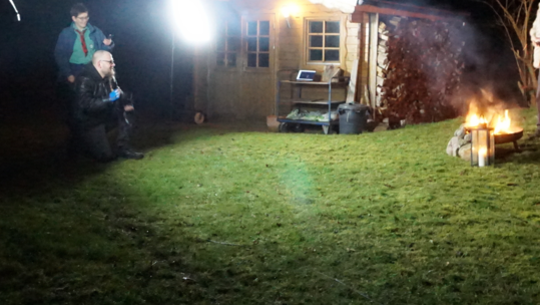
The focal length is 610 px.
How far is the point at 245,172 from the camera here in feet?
23.5

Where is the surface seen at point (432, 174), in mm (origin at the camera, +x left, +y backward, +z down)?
(-1767, -6787, 230)

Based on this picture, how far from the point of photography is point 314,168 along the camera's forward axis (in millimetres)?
7403

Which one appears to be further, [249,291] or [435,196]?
[435,196]

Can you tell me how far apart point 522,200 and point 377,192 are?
1311 millimetres

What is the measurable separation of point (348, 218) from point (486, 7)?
18.1 m

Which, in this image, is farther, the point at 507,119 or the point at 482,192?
the point at 507,119

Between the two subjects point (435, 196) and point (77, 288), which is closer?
point (77, 288)

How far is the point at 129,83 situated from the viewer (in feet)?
53.9

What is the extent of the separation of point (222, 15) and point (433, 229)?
869cm

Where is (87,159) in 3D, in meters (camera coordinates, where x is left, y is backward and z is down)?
(2.32, -7.75, 0.08)

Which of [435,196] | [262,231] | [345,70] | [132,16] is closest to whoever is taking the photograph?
[262,231]

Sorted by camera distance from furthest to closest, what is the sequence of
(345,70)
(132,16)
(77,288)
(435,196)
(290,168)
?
(132,16) → (345,70) → (290,168) → (435,196) → (77,288)

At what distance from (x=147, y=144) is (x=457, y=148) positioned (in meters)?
4.45

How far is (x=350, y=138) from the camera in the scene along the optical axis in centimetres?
980

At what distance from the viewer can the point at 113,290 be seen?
3848mm

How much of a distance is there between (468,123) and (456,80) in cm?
582

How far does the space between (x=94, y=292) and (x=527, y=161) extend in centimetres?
508

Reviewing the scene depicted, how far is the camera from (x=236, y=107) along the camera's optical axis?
12693mm

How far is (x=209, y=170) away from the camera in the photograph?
23.8 feet

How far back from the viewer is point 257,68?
40.5 feet

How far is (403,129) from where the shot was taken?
1036cm

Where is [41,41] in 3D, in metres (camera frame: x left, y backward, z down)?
(6.58, -17.31, -3.19)
